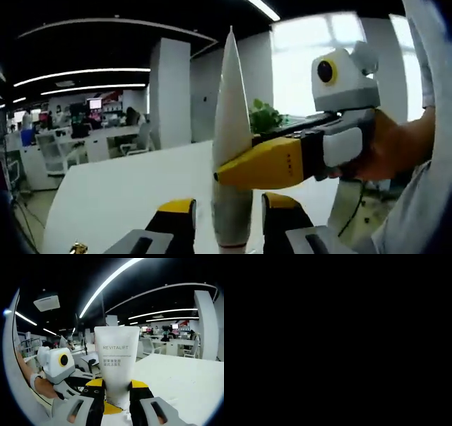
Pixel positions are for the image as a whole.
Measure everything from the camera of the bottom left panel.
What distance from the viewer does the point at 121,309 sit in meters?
4.223

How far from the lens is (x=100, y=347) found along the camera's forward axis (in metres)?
0.083

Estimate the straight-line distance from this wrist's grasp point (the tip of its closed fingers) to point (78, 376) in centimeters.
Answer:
10.1

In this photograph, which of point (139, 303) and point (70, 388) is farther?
point (139, 303)

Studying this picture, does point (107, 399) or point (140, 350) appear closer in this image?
point (107, 399)

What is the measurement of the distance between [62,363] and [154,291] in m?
3.058

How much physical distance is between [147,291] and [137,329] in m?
3.064

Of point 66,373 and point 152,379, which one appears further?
point 152,379

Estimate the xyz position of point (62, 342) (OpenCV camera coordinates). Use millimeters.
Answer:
(-1495, -95, 1650)

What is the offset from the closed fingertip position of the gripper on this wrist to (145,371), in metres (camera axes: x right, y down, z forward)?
(0.258, 0.190, 0.497)

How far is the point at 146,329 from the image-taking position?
17.513 feet

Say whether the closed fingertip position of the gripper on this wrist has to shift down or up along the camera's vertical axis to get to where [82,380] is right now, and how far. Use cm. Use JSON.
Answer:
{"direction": "down", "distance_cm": 2.4}

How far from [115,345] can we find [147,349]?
2155mm

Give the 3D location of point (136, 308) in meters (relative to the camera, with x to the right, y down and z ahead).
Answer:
(1.211, -2.256, 3.951)

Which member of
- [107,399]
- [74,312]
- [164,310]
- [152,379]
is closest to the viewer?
[107,399]

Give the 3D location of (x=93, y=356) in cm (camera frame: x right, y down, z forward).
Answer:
(-27.1, 12.9, 84.1)

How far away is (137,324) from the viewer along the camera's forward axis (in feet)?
18.313

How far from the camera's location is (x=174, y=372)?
1.587 feet

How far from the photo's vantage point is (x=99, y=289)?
173.7 centimetres

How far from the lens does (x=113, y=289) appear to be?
216.2 centimetres

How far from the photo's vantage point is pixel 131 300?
3.086m

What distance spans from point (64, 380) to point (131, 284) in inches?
111.38

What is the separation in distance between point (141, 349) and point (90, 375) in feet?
8.871

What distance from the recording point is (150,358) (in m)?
0.940

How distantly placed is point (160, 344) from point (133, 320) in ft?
13.017

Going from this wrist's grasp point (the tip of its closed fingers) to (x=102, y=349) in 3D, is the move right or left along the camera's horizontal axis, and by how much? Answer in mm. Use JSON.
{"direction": "left", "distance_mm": 27}

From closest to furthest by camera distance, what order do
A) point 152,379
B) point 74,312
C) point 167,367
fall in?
point 152,379 < point 167,367 < point 74,312
